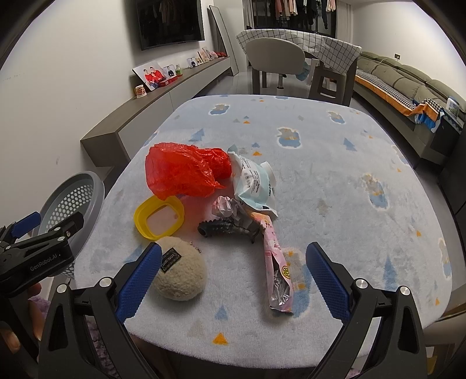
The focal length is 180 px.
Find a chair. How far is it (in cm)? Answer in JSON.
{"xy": [277, 58], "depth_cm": 74.9}
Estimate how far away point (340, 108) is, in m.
0.48
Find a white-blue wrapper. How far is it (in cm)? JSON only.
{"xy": [256, 186], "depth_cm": 20.9}
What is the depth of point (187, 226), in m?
0.23
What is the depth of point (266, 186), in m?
0.22
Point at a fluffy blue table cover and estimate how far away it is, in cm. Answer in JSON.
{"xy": [335, 180], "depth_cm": 26.9}
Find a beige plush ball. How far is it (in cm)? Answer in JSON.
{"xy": [178, 273], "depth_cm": 15.3}
